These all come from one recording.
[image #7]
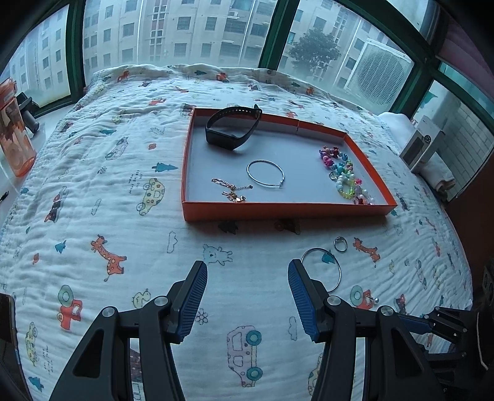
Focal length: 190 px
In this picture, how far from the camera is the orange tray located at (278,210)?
around 0.182m

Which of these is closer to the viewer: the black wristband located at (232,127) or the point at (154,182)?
the point at (154,182)

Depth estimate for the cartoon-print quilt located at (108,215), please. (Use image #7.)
around 0.159m

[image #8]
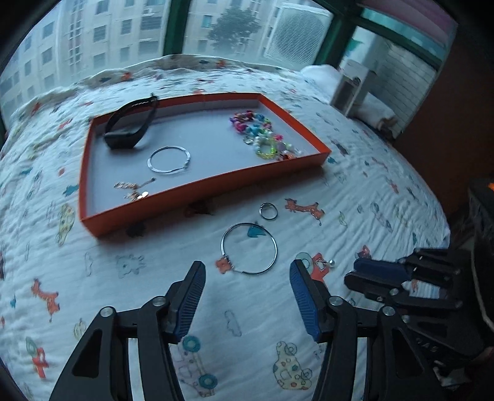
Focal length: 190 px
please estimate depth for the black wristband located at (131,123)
around 0.224m

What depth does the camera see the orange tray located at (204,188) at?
around 0.164m

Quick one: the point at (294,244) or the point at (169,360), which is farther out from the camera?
the point at (294,244)

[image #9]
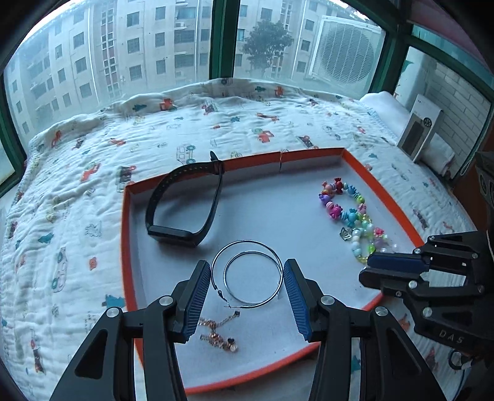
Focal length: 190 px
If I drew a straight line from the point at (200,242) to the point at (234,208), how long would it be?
around 0.052m

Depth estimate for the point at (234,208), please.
around 0.196m

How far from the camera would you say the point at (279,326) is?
around 0.130m

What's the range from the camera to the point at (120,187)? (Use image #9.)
around 0.200m

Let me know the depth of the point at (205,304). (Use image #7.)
around 0.138m

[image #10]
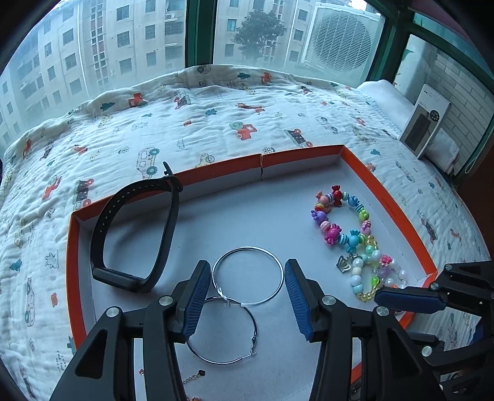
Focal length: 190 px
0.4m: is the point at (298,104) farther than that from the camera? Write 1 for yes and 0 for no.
0

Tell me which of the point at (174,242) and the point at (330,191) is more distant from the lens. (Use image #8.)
the point at (330,191)

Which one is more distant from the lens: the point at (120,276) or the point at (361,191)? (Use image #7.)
the point at (361,191)

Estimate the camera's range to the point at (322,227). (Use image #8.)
around 0.194m

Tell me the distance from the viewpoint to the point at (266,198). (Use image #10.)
around 0.175m

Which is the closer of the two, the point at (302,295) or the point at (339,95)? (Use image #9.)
the point at (302,295)

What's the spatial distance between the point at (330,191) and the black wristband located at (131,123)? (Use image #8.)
around 0.306m

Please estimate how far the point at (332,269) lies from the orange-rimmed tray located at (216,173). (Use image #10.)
around 0.128m

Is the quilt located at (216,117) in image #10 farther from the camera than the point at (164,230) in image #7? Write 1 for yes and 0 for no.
1

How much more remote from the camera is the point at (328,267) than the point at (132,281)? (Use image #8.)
around 0.046m

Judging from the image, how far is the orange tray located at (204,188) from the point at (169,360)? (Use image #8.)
around 0.139m

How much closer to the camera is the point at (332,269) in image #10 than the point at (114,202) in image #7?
0.028m

